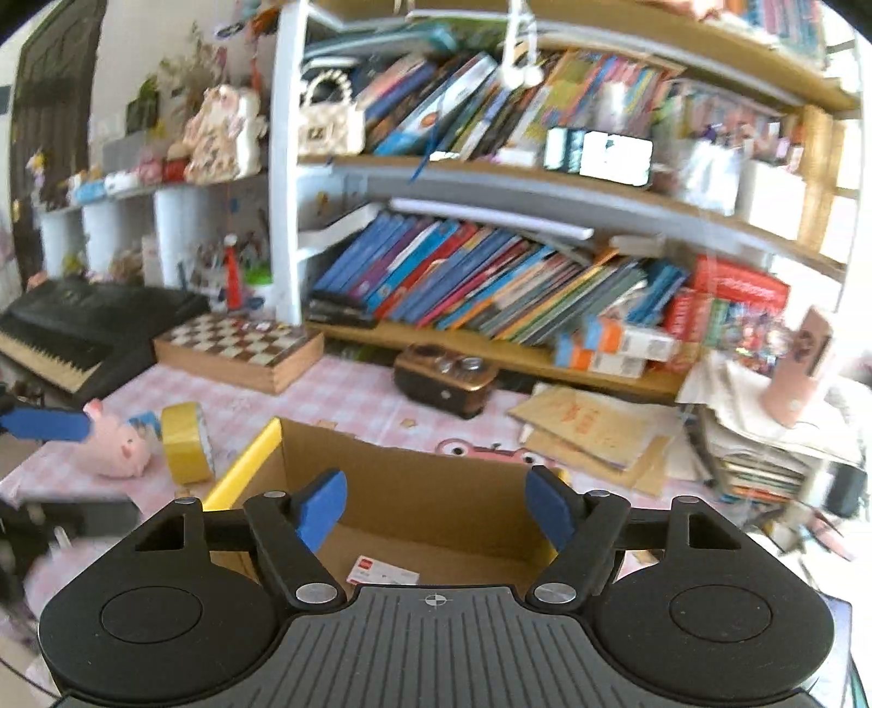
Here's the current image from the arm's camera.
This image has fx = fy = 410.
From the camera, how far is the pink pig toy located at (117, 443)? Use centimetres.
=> 34.8 cm
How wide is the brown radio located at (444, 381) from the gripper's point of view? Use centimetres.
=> 8.8 cm
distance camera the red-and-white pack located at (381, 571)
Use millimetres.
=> 309 mm
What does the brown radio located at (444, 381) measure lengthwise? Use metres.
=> 0.140 m
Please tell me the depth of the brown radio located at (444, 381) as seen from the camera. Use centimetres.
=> 53.4 cm
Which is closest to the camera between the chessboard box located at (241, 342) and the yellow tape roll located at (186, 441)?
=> The yellow tape roll
